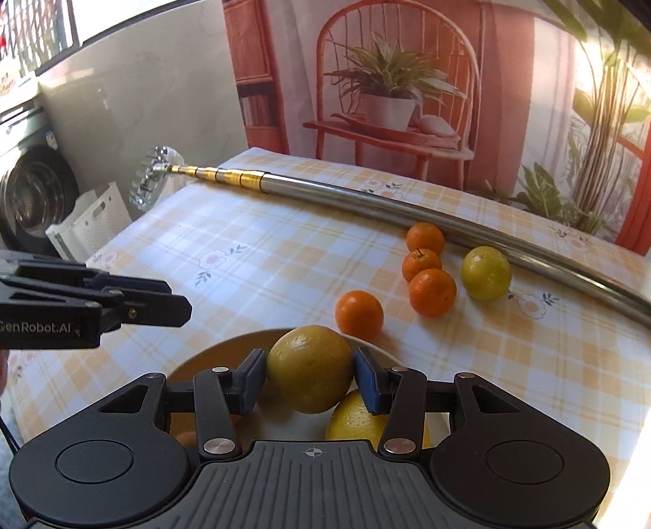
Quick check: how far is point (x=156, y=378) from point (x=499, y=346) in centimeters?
Around 23.4 centimetres, point to point.
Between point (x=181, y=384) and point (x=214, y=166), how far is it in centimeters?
I get 132.4 centimetres.
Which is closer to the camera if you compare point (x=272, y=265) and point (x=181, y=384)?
Point (x=181, y=384), it seems.
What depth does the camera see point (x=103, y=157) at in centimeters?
Roughly 106.4 centimetres.
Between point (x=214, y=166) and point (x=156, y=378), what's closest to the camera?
Point (x=156, y=378) is closer to the camera.
